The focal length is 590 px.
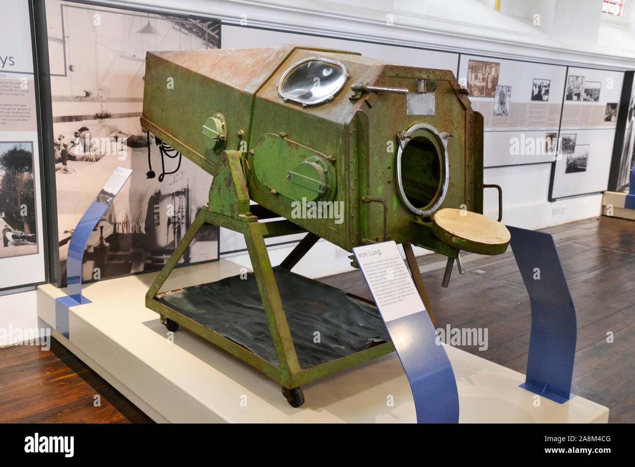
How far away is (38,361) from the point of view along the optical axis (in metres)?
3.61

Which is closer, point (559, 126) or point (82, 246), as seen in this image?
point (82, 246)

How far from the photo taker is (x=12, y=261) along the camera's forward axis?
3762mm

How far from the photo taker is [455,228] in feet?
8.01

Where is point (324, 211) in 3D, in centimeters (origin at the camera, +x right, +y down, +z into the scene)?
(3, -10, 260)

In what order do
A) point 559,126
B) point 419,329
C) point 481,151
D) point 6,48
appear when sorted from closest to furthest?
point 419,329 < point 481,151 < point 6,48 < point 559,126

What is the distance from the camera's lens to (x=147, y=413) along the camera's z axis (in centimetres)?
303

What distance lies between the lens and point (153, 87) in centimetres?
376

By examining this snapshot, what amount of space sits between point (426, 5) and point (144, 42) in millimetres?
3679

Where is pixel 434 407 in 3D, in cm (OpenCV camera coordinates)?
(45, 66, 223)

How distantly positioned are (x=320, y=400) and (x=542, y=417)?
3.31ft

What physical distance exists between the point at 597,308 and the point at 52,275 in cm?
429

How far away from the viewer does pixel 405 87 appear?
2549 mm

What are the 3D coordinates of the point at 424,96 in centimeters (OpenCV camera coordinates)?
(48, -61, 263)

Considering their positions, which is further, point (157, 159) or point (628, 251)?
point (628, 251)

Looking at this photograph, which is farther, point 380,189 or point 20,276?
point 20,276

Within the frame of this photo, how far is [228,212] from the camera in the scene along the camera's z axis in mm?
2908

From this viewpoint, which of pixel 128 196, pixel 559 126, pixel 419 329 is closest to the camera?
pixel 419 329

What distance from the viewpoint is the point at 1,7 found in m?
3.43

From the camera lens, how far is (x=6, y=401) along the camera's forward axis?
3104 mm

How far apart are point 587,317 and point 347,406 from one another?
2934 millimetres

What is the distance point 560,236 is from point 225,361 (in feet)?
19.5
